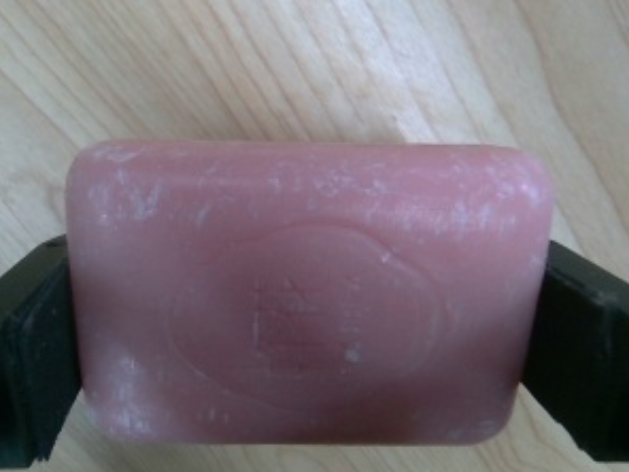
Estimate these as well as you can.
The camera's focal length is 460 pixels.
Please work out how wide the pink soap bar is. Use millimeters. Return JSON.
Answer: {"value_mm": 47}
